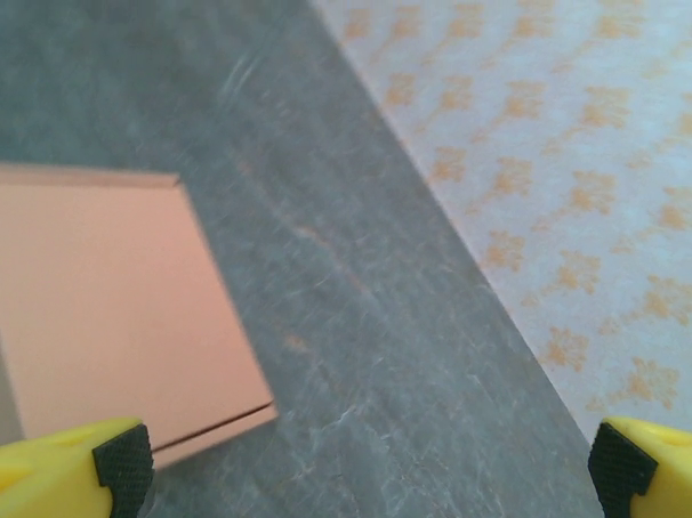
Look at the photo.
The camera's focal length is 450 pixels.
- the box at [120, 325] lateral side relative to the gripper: left
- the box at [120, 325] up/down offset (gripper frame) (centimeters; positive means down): 4
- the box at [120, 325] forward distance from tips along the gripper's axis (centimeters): 10
